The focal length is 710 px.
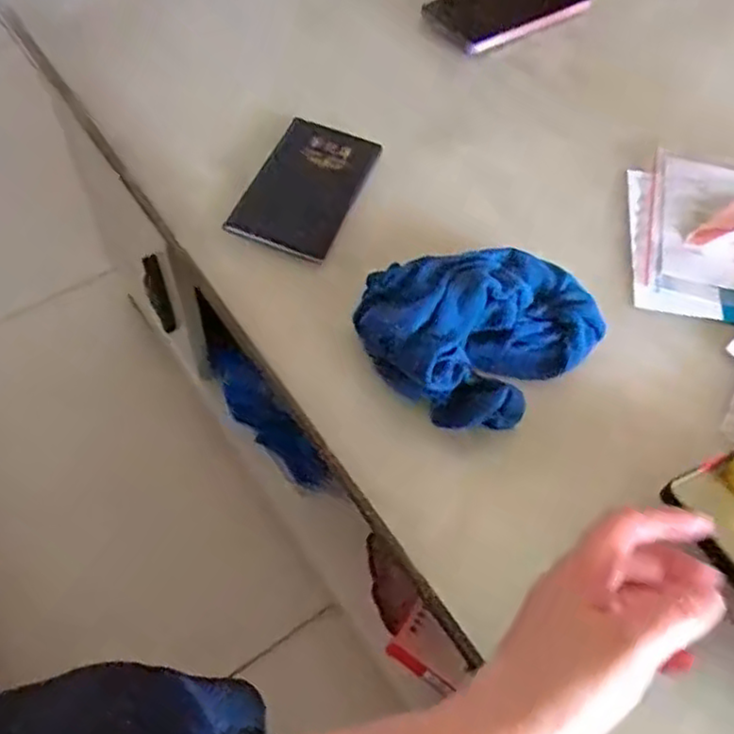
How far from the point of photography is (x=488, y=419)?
451 mm

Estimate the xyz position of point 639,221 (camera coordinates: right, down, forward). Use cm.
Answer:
(21.5, -11.5, 56.1)

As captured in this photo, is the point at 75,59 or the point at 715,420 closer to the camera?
the point at 715,420

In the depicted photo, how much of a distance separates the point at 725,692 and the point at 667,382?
0.630 ft

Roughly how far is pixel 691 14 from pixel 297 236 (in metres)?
0.553

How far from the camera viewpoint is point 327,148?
0.563 metres

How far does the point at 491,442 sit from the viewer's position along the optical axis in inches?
17.82

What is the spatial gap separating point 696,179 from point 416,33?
0.311 m

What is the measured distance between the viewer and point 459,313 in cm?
45.9

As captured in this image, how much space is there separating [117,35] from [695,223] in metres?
0.561

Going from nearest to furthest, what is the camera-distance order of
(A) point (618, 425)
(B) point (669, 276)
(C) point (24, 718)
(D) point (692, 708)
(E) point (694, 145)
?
(C) point (24, 718) < (D) point (692, 708) < (A) point (618, 425) < (B) point (669, 276) < (E) point (694, 145)

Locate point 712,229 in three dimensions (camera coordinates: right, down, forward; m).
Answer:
(0.271, -0.108, 0.558)

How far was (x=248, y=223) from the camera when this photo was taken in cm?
53.0

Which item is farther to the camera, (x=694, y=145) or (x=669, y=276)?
(x=694, y=145)

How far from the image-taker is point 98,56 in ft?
2.232

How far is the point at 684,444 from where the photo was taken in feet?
1.540

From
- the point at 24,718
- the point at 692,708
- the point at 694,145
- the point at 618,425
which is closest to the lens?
the point at 24,718

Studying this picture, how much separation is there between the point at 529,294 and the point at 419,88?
0.313 metres

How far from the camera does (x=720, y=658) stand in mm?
406

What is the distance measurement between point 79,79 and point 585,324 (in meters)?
0.516

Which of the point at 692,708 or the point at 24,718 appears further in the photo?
the point at 692,708

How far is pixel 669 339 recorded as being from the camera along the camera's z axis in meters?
0.504

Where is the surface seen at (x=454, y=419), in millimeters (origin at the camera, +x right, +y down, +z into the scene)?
(55, 33, 446)
